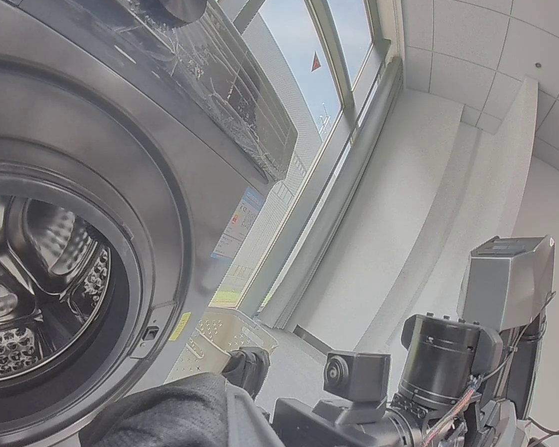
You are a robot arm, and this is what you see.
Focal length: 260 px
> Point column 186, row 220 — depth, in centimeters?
around 29 centimeters
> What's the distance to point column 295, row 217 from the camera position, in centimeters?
around 200 centimeters
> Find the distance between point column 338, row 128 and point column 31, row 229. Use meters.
around 2.08 meters
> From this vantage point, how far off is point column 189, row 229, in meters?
around 0.30 meters
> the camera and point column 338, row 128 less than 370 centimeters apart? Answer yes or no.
yes
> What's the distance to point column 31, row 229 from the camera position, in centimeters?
around 34 centimeters
